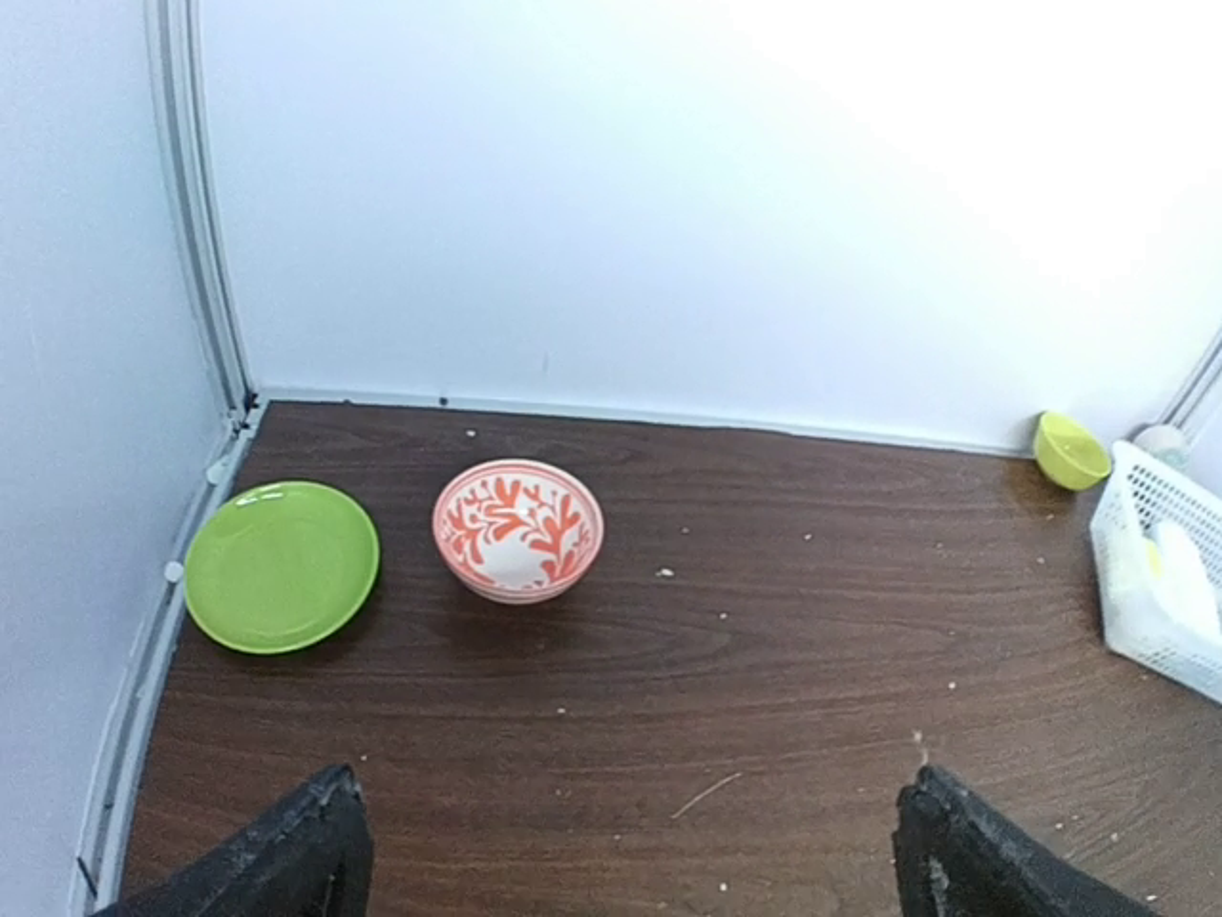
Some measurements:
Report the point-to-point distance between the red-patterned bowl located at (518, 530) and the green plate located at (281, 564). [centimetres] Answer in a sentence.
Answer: A straight line from the red-patterned bowl located at (518, 530) to the green plate located at (281, 564) would be 18.2cm long.
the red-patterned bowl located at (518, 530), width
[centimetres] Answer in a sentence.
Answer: To fit around the red-patterned bowl located at (518, 530), the fingers should spread 11.6cm.
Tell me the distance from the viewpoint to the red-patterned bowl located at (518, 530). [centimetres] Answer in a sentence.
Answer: The camera sees the red-patterned bowl located at (518, 530) at a depth of 47.4cm.
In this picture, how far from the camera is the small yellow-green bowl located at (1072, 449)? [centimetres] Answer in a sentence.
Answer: The z-distance from the camera to the small yellow-green bowl located at (1072, 449) is 68.3cm.
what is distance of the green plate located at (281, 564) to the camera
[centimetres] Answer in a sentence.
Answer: From the look of it, the green plate located at (281, 564) is 42.5cm from the camera.
